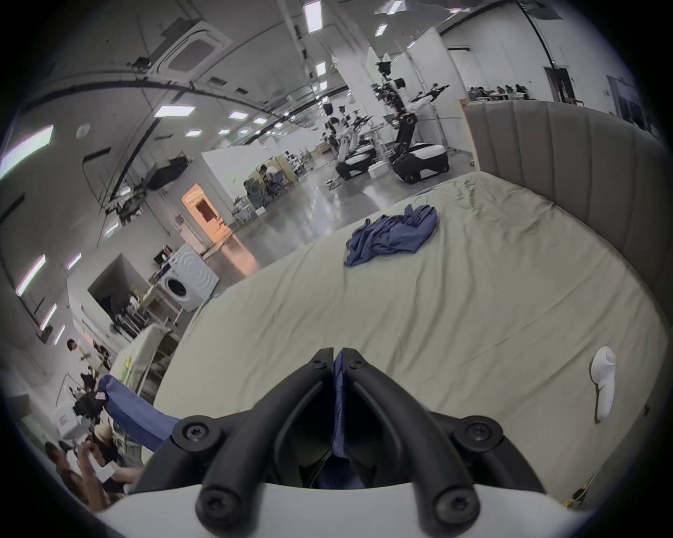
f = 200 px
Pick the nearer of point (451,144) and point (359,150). Point (451,144) is the nearer one.
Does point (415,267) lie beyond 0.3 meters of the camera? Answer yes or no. yes
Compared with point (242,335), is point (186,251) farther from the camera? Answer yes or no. yes
